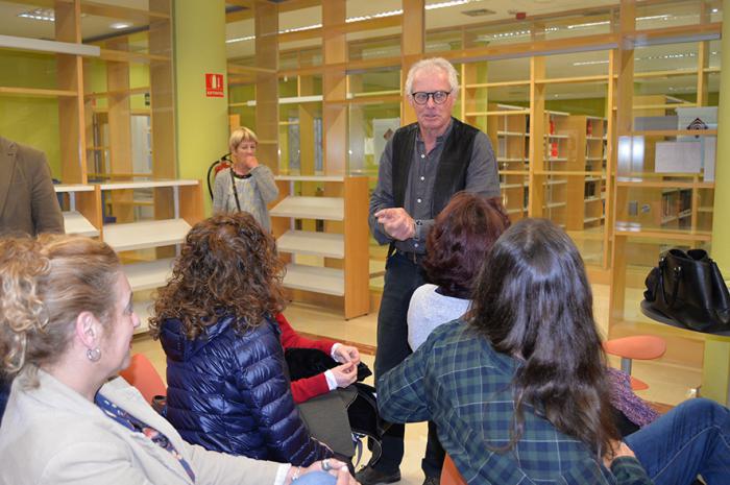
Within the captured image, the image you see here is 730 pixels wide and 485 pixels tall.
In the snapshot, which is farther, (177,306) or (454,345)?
(177,306)

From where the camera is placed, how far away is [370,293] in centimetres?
582

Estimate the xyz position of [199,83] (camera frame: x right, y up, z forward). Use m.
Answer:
(-1.48, 1.42, 5.75)

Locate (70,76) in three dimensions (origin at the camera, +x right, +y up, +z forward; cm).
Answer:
(-231, 130, 504)

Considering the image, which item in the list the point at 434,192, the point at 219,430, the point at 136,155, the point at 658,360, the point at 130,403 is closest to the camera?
the point at 130,403

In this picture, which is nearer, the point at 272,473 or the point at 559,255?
the point at 559,255

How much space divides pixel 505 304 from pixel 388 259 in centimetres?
141

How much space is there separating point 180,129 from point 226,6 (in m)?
2.13

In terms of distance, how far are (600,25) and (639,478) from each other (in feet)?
16.4

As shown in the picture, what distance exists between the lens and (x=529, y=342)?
3.94 ft

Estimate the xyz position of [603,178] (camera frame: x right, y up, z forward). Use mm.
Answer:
(4404, 1176, 11859)

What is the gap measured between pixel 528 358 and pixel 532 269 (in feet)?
0.54

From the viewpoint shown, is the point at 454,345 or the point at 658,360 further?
the point at 658,360

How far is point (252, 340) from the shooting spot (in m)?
1.67

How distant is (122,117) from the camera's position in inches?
302

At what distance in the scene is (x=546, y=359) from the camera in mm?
1179

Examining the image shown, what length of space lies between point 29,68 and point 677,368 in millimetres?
10125

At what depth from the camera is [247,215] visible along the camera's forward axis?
6.11 ft

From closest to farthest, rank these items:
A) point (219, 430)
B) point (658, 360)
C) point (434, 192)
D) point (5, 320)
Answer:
point (5, 320) < point (219, 430) < point (434, 192) < point (658, 360)

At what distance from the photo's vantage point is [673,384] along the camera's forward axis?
3.99m

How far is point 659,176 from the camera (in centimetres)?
456

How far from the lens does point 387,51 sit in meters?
5.92

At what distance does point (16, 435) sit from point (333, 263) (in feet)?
18.1
